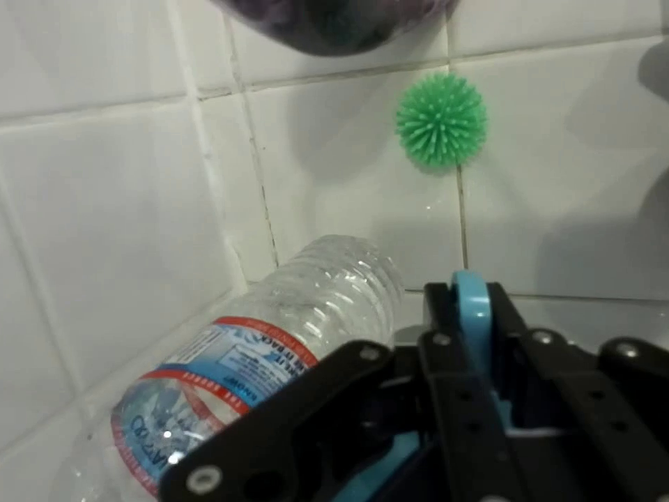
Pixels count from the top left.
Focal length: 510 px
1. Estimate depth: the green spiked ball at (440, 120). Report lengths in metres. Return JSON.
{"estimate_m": 0.207}
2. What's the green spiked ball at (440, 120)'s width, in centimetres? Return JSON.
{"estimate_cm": 3.9}
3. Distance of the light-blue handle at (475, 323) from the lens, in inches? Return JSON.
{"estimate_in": 5.9}
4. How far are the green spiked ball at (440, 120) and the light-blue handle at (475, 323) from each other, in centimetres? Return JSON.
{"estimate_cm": 9.4}
